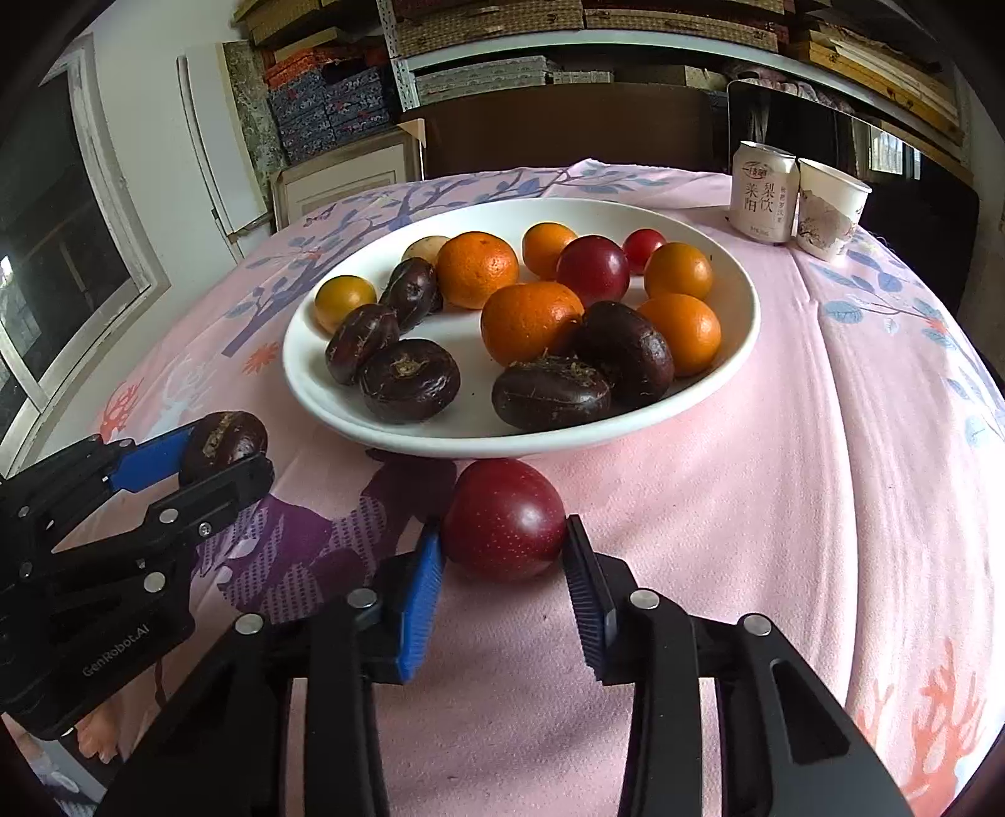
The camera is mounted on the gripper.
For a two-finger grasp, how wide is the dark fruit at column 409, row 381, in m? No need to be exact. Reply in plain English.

A grasp on the dark fruit at column 409, row 381 requires a jaw opening of about 0.04 metres.

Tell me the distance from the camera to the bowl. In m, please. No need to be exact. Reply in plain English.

The bowl lies at roughly 0.16 metres from the camera.

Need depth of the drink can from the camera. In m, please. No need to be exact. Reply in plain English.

The drink can has a depth from the camera of 0.21 metres.

